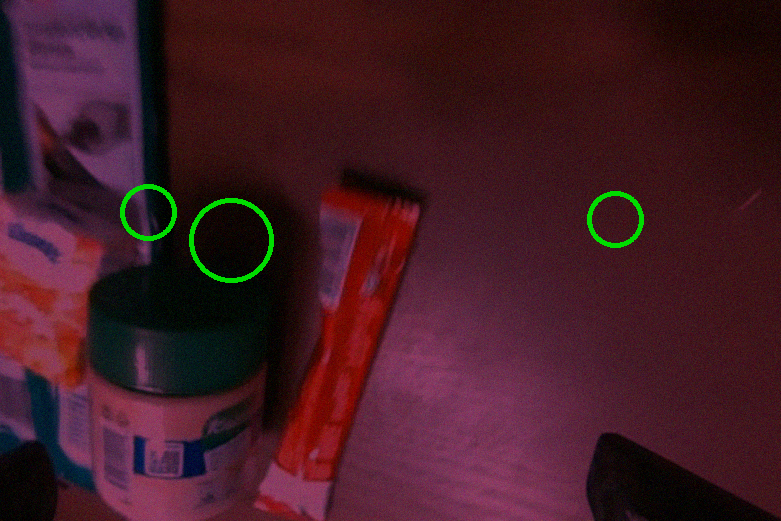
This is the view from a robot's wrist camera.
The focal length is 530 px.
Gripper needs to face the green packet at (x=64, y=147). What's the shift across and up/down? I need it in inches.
Left by 4.2 inches / up by 1.3 inches

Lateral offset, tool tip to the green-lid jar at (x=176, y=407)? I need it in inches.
Left by 1.8 inches

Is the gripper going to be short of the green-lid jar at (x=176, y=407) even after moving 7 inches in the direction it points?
Nope

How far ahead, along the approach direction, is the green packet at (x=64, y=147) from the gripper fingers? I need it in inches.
6.1 inches

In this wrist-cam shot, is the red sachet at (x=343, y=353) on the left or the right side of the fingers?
Right

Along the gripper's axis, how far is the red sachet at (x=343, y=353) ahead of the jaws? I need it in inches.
3.8 inches

